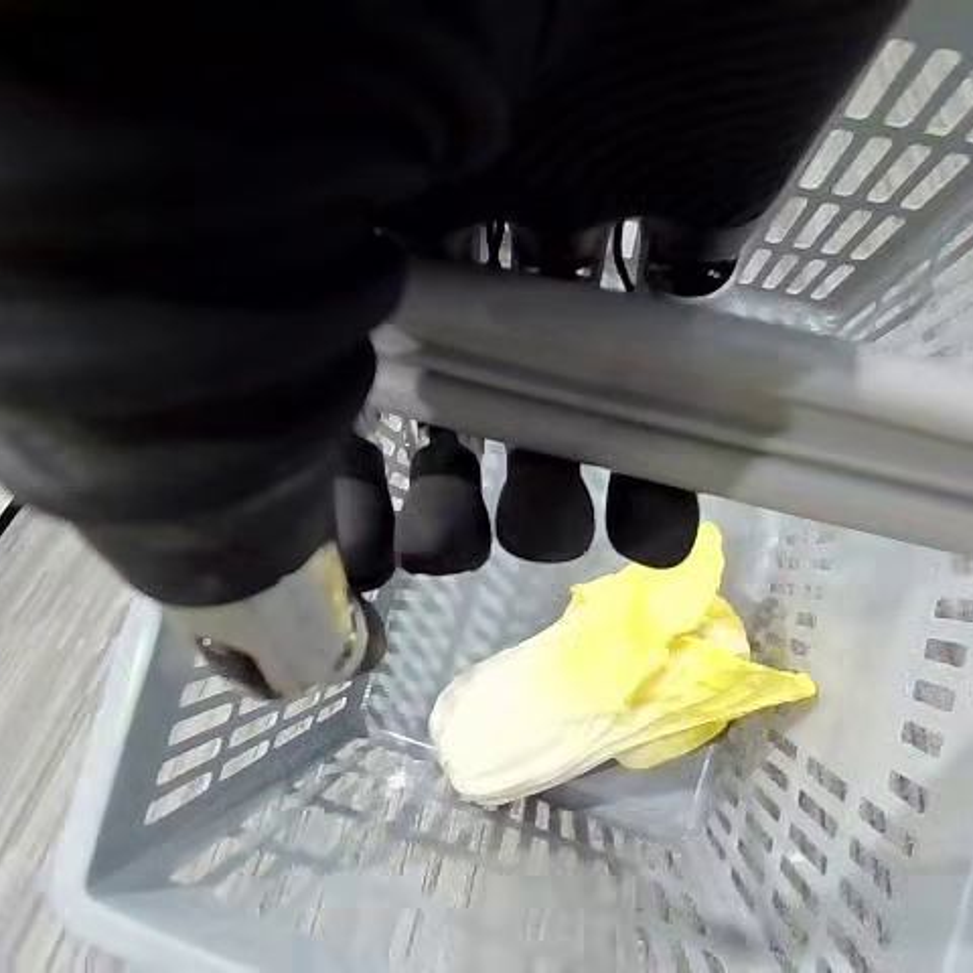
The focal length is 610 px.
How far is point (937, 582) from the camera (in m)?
0.194
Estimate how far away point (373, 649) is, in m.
0.105
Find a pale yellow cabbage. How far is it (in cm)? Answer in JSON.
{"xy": [619, 678], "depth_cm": 30.4}
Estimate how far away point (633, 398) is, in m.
0.089
